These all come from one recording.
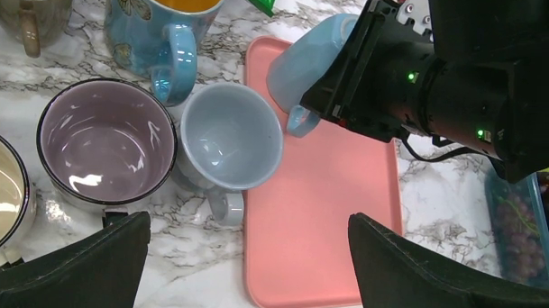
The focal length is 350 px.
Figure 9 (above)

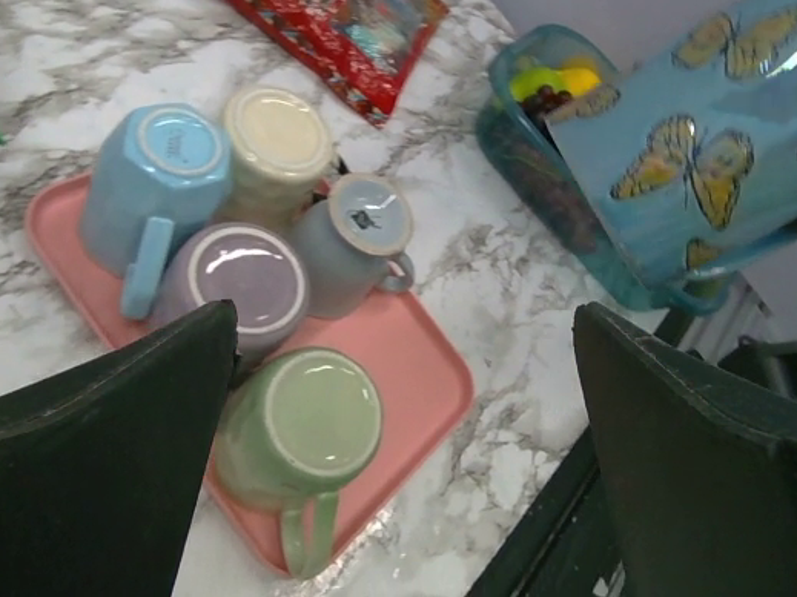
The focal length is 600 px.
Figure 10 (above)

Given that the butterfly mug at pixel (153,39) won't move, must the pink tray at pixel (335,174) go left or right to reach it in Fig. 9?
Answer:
Left.
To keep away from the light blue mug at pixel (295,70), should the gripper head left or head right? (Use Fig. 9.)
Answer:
Left.
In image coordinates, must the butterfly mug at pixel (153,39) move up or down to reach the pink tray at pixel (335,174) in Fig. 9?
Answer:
Down.
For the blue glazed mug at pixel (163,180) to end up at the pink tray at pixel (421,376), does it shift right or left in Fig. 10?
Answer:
Right.
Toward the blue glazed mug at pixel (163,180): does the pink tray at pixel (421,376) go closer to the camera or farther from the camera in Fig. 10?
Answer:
Closer.
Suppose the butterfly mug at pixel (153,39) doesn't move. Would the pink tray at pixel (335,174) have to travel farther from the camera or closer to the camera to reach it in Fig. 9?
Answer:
Closer.
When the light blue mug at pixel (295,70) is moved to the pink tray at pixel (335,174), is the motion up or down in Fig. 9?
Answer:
Down.
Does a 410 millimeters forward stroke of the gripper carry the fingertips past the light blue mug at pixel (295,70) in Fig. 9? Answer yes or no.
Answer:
Yes.
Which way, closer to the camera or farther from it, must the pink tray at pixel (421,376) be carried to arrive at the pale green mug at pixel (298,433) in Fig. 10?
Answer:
Closer.
